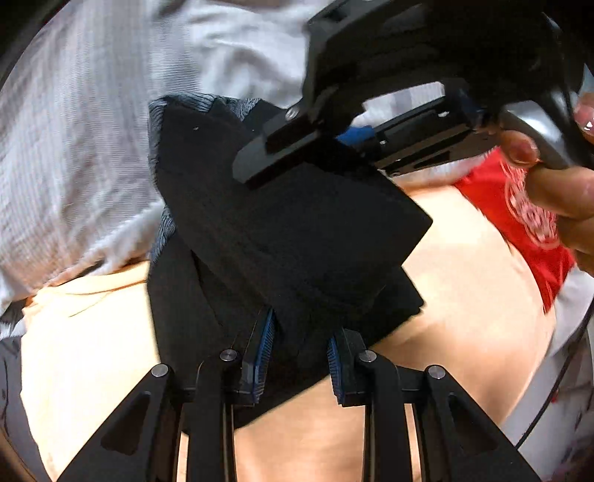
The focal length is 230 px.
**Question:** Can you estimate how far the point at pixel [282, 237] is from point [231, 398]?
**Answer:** Best guess: 2.9 inches.

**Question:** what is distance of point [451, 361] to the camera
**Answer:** About 8.0 inches.

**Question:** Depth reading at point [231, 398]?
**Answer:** Close to 2.4 inches.

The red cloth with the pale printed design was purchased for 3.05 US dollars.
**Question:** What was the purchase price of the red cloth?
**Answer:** The red cloth cost 3.05 US dollars.

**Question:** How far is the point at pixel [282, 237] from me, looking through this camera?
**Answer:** 4.3 inches, roughly.

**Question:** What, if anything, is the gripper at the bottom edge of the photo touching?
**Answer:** A piece of black fabric.

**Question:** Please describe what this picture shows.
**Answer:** Two black grippers, one of them with a person's hand beside it, are handling a piece of black fabric above peach, red and greyish-white cloths.

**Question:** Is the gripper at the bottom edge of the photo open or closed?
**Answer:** Partly open.

